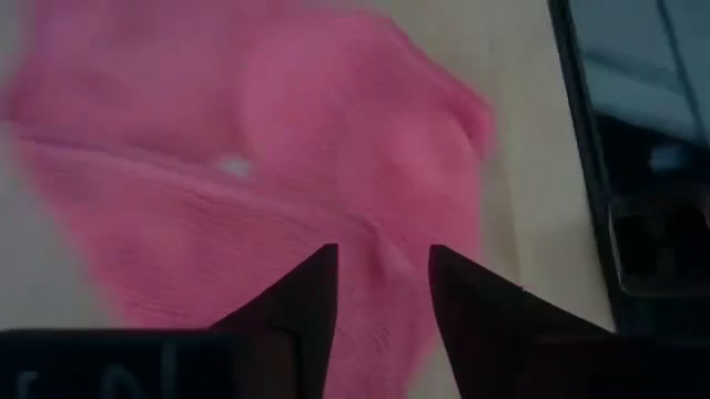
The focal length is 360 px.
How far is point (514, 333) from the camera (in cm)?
6.1
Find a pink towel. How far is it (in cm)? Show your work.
Location: (245, 132)
Endpoints: (19, 156), (476, 224)
Apparent size = √((476 − 19)² + (224 − 156)²) = 462 px
Real size ≈ 19.7 cm
Depth = focal length × real size / apparent size = 360 × 19.7 / 462 = 15.4 cm
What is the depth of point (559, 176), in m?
0.217
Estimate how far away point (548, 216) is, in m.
0.205
